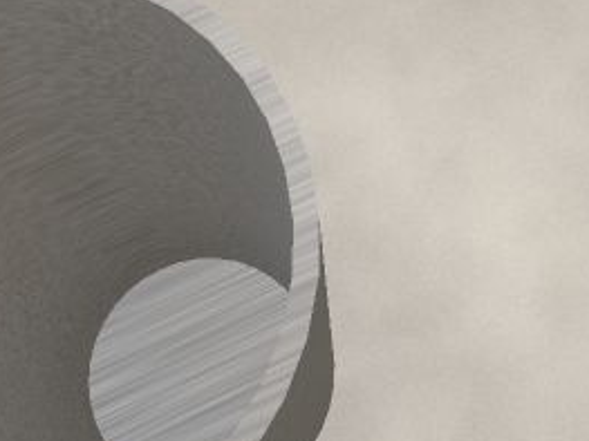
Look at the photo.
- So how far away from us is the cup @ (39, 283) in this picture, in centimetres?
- 21.2 cm
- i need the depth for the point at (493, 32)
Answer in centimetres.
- 24.9 cm
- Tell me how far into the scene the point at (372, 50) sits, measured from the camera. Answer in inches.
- 9.9 in
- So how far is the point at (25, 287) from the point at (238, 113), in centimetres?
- 7.9 cm
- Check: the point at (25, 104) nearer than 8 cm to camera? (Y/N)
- N
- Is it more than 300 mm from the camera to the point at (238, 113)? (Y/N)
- N
